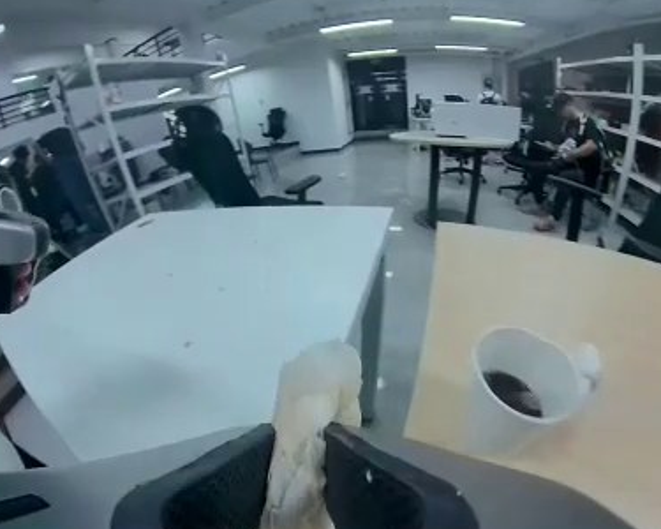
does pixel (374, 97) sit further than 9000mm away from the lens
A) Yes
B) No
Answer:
B
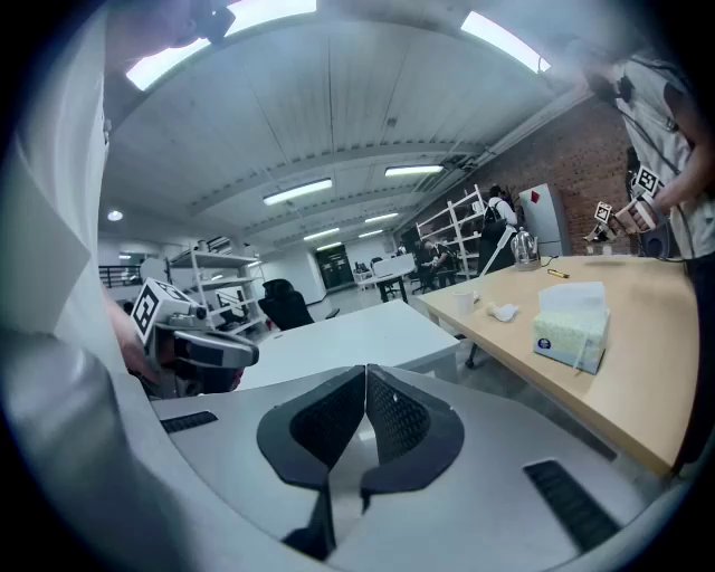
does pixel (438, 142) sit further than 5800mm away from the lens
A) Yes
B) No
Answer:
B
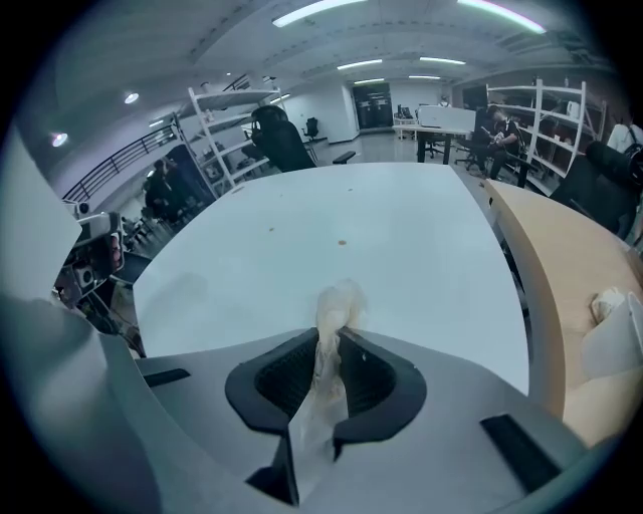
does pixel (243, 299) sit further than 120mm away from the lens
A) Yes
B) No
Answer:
A
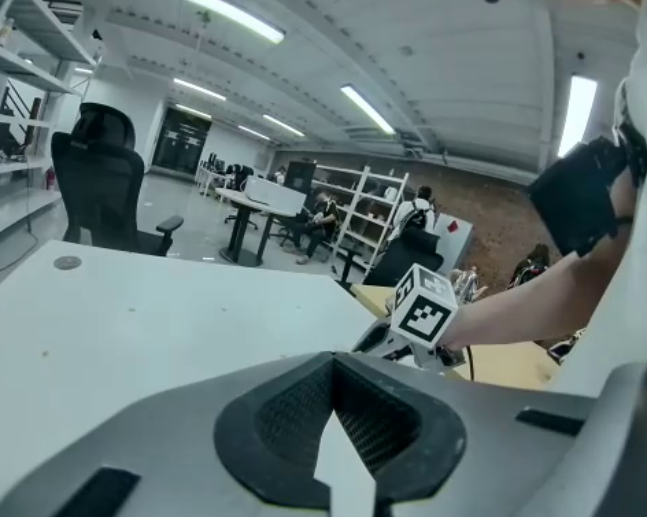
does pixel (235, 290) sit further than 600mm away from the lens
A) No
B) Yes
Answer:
A
